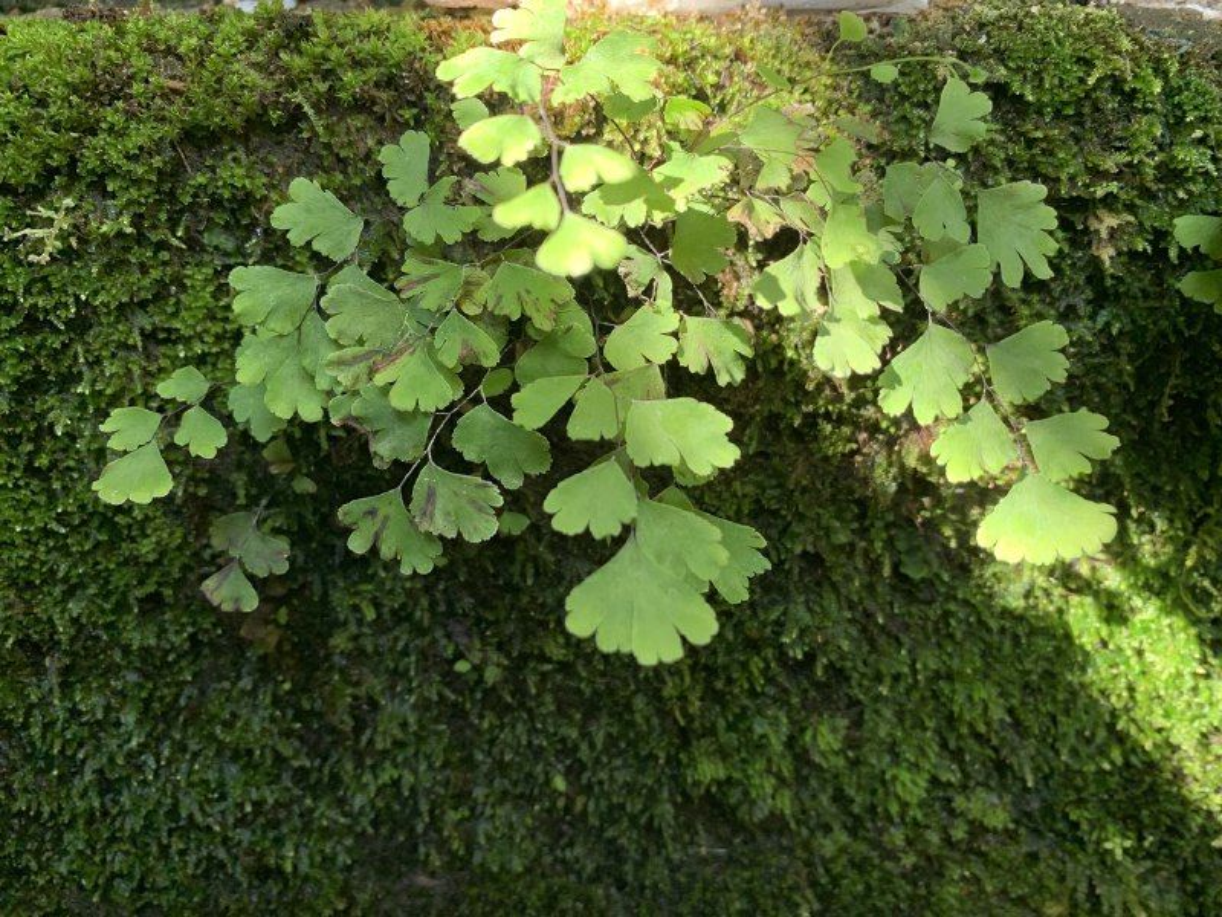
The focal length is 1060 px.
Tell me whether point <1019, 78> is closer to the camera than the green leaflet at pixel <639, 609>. No.
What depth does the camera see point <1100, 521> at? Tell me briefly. 17.8 cm or so.
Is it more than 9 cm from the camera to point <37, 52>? Yes.
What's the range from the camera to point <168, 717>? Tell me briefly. About 21.2 cm.
